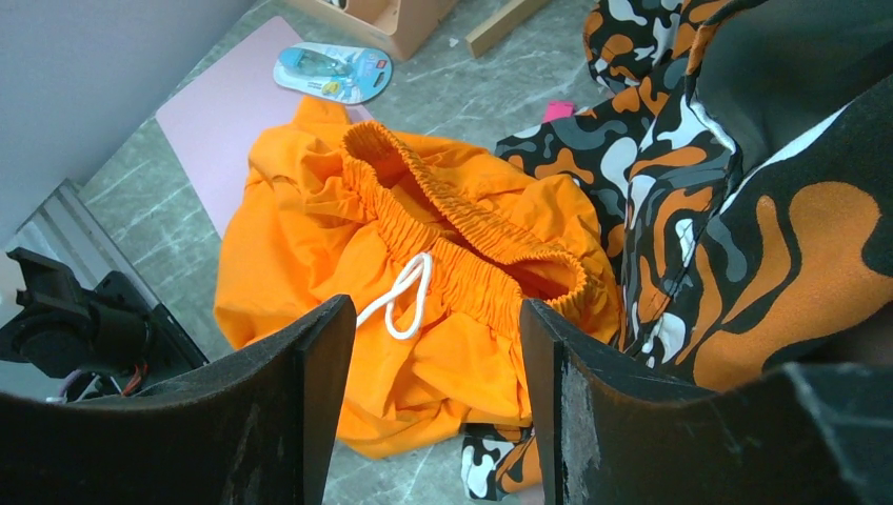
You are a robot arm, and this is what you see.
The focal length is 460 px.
In standard image coordinates, is the x value of the camouflage-patterned garment @ (749, 237) less than half the image width?
No.
If a marble started at the camouflage-patterned garment @ (749, 237) and rolled straight toward the left edge of the photo, would it cross the photo's centre line?
Yes.
